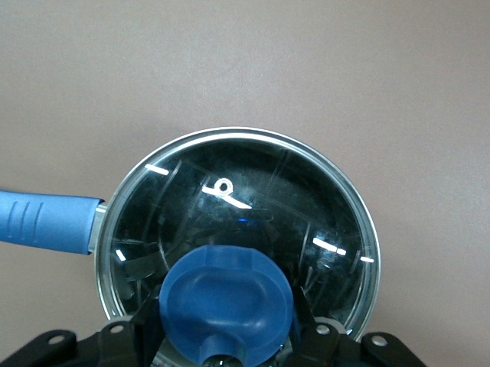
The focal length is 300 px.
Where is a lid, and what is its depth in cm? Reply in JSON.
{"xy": [235, 186], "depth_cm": 17.1}
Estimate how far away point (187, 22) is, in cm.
24.9
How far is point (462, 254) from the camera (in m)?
0.260
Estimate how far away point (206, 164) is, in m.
0.171
